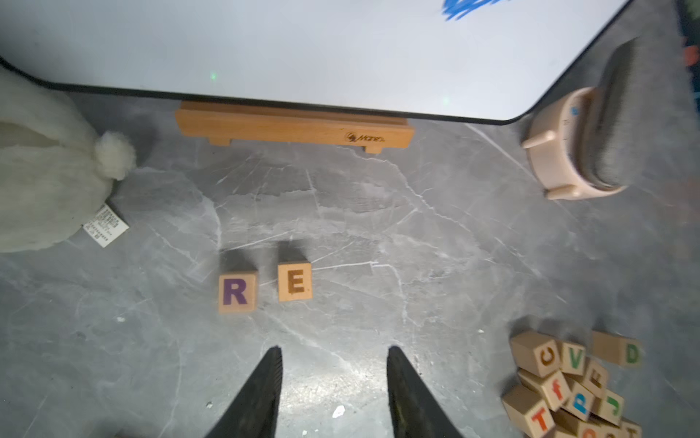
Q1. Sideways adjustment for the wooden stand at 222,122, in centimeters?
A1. 8.8 left

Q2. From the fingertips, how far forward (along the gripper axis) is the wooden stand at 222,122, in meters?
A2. 0.134

